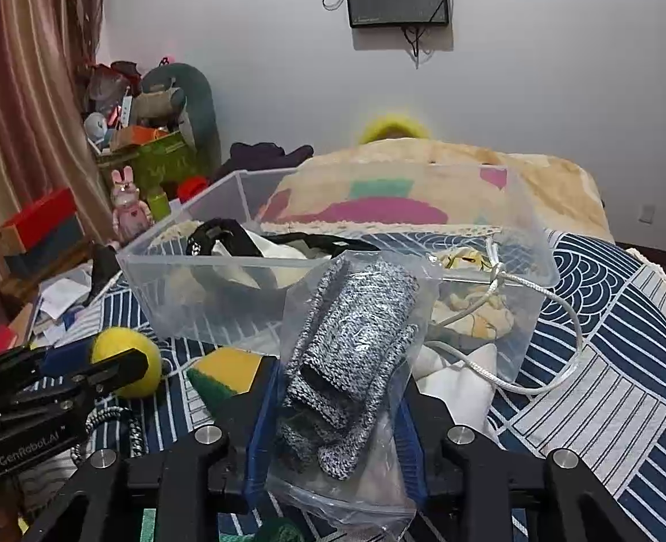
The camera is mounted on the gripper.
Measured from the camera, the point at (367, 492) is 3.7 inches away.
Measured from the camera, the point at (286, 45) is 53.7 inches away.
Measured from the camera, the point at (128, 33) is 57.6 inches away.
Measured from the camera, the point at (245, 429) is 3.1 inches away.
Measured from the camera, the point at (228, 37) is 54.9 inches away.
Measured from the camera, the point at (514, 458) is 2.7 inches away.
